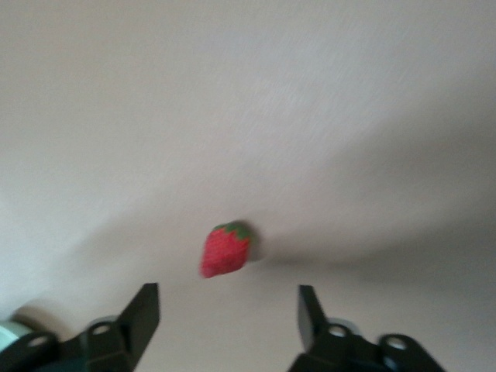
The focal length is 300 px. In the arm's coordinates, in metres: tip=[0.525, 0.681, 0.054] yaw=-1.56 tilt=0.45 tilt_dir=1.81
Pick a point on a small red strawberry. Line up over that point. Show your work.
Small red strawberry: at (228, 242)
Spot straight below the gripper: (267, 256)
Gap right in the image ≈ -0.020 m
Gap up in the image ≈ 0.015 m
Image right, in the arm's axes = (cos(yaw), sin(yaw)) = (cos(-1.56), sin(-1.56)) = (0.011, -1.000)
Image up, in the arm's axes = (-sin(yaw), cos(yaw)) = (1.000, 0.011)
Move = gap right * image right + gap up * image up = -0.020 * (0.011, -1.000) + 0.015 * (1.000, 0.011) = (0.015, 0.020) m
New position = tip + move = (0.525, 0.681) + (0.015, 0.020) = (0.540, 0.701) m
Distance to move = sqrt(0.015^2 + 0.020^2) = 0.025 m
Already lined up (within 0.02 m)? 0.025 >= 0.02, so no
